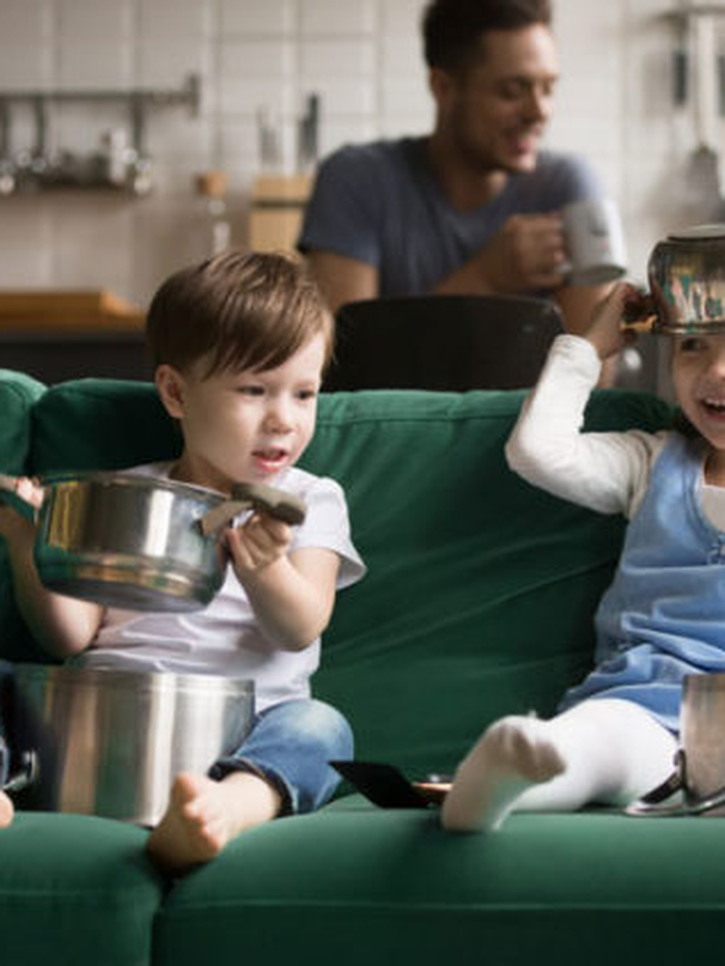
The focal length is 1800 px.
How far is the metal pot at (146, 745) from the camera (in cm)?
166.3
